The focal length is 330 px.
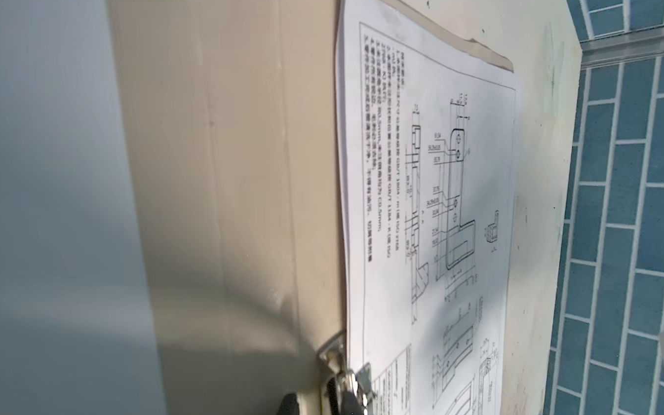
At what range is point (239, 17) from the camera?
76 mm

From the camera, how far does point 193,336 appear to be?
0.234 ft

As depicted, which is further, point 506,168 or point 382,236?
point 506,168

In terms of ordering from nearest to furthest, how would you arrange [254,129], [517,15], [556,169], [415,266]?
[254,129]
[415,266]
[517,15]
[556,169]

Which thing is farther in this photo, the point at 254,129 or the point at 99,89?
the point at 254,129

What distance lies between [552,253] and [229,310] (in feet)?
1.756

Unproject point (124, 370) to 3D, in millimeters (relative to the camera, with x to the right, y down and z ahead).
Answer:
(-39, 29, 60)

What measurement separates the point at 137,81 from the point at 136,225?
25mm

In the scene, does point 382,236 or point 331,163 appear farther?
point 382,236

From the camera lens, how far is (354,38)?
0.355 ft

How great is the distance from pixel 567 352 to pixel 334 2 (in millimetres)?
718

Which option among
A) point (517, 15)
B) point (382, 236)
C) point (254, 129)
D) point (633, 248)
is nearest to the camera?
point (254, 129)

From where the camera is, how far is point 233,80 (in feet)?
0.247

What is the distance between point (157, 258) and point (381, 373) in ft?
0.347

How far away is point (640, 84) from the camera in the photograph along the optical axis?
1.814 ft

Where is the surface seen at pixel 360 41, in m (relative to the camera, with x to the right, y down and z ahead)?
(0.009, -0.051, 0.111)

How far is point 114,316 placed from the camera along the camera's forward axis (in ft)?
0.192

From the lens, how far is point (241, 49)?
0.076 meters

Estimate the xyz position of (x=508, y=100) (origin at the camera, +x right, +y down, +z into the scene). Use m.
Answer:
(0.133, -0.075, 0.256)

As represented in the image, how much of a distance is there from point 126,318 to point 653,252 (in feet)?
2.365

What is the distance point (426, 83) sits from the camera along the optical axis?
14.7cm

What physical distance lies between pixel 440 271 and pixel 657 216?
1.880 feet

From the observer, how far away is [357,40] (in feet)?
0.359
